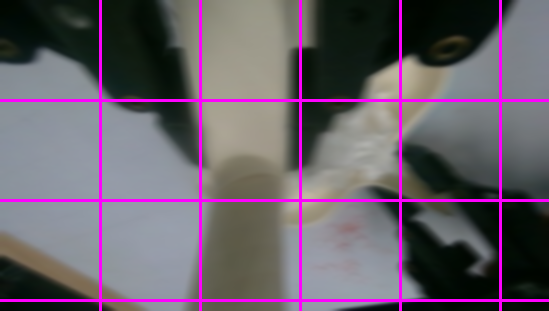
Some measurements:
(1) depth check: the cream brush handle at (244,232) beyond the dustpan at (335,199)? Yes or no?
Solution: No.
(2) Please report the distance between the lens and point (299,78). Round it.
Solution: Around 3 inches.
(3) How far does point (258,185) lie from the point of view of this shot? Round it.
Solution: Around 4 inches.
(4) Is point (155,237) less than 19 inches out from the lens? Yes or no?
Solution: Yes.
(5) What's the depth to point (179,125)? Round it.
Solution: Around 3 inches.
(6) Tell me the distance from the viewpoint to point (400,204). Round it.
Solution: Around 8 inches.
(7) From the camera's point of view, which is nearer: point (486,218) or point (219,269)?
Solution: Point (219,269).
